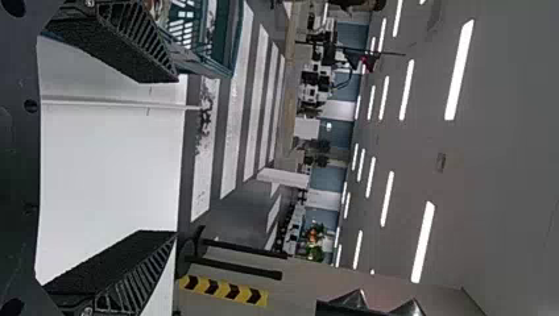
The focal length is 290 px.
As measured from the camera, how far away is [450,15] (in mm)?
4289

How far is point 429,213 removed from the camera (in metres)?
3.948

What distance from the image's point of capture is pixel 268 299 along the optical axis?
8.000 ft

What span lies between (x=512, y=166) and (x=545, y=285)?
0.951 meters

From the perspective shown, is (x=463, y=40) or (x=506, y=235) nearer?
(x=506, y=235)

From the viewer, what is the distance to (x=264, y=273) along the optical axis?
2.367 m

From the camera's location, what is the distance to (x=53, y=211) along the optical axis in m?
0.361

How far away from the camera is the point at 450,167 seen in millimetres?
3575

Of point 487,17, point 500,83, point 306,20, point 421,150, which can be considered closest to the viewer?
point 500,83

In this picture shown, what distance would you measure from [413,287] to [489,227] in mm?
917

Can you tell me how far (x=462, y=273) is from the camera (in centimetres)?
293.9

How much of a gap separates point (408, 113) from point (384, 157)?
1.755 meters

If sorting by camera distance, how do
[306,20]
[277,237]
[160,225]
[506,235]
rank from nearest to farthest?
[160,225] → [506,235] → [306,20] → [277,237]

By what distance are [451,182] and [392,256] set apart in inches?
96.93

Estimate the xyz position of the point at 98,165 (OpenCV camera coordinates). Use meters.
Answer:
(-0.269, 0.013, 0.421)

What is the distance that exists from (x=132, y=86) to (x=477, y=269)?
3.289 m

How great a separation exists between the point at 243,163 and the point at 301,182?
148.9cm

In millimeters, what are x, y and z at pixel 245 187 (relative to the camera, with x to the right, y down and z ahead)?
(-521, 478, 4422)

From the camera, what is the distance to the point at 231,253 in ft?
10.216

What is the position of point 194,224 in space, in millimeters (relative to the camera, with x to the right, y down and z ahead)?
(-800, 639, 2683)

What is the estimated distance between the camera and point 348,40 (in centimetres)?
1328.2

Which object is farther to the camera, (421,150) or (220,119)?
(421,150)

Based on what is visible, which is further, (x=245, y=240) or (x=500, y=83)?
(x=245, y=240)
